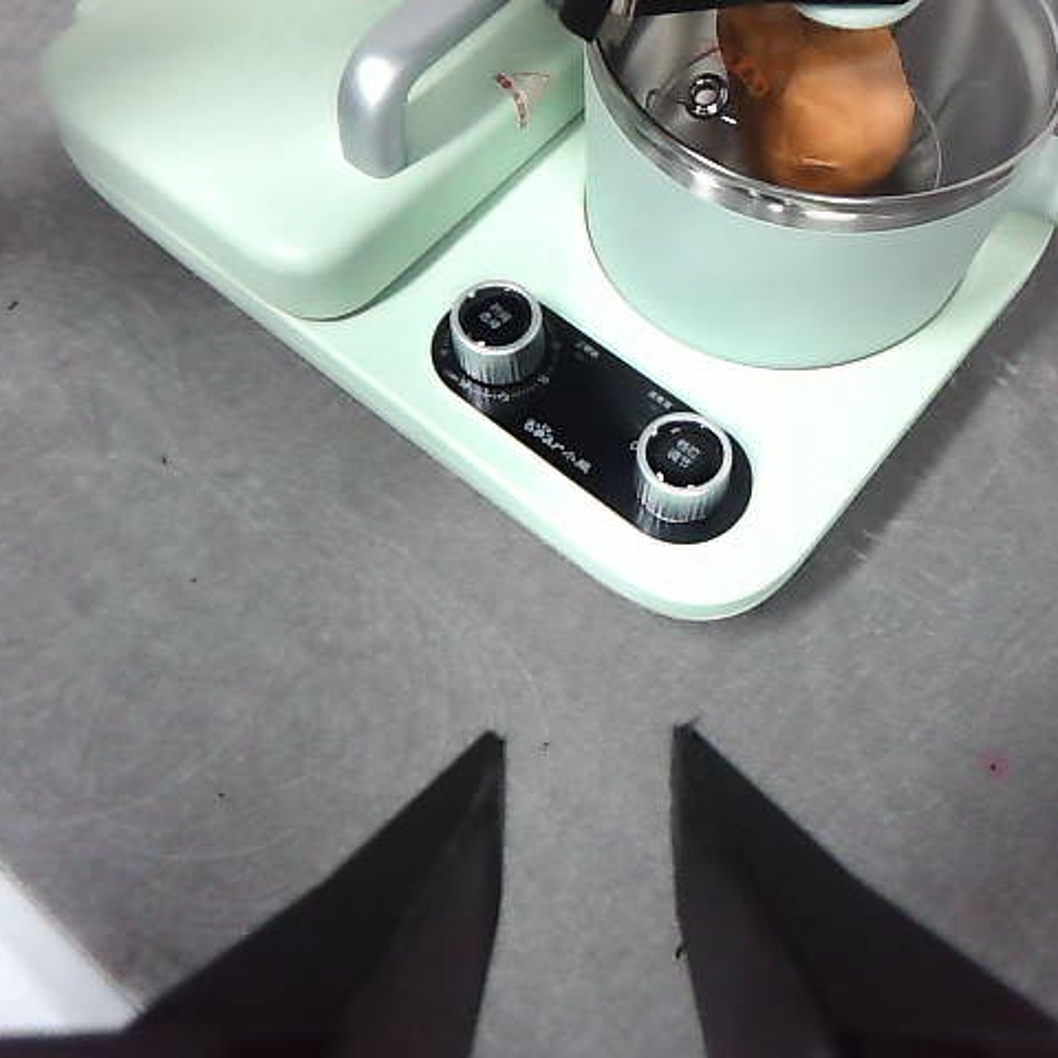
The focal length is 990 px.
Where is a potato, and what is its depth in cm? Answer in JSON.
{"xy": [812, 104], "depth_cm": 32.2}
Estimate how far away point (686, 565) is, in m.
0.339
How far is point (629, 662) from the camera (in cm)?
38.2
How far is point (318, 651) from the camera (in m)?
0.383
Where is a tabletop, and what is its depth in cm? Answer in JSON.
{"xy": [146, 664], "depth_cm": 38.0}
